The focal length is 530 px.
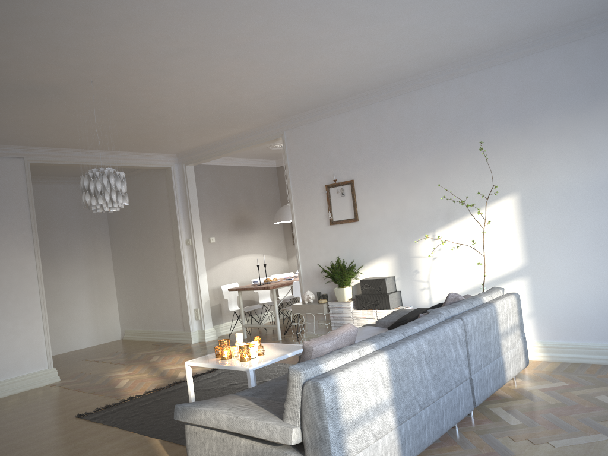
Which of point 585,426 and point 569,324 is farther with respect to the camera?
point 569,324

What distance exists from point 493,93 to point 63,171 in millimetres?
6304

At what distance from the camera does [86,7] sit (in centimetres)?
302

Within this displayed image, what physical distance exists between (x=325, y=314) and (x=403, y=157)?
6.78ft

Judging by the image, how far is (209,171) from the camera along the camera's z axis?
8.30 m

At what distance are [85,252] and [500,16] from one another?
7224 mm

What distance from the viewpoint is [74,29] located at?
10.8 ft

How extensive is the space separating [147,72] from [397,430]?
3.24 m

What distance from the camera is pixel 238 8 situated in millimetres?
3256

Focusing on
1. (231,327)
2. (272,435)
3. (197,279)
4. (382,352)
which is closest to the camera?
(272,435)

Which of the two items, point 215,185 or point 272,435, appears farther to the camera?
point 215,185

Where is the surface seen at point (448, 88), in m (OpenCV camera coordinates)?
(1.39, -1.42, 5.06)

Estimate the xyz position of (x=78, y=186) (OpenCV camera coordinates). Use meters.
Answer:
(-3.74, -0.82, 8.71)

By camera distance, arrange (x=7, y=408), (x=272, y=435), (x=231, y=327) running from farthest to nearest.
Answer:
(x=231, y=327)
(x=7, y=408)
(x=272, y=435)

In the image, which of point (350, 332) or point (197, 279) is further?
point (197, 279)

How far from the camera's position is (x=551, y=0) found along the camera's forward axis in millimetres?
3735

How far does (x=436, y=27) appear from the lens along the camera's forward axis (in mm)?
3963

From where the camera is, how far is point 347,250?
5.97m

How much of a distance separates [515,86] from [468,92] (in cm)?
42

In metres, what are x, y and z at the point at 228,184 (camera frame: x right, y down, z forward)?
(-1.22, -0.85, 8.58)

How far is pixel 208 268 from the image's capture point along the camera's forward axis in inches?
319

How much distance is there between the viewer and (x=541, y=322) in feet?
15.3

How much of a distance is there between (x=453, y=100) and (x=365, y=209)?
1.46 meters
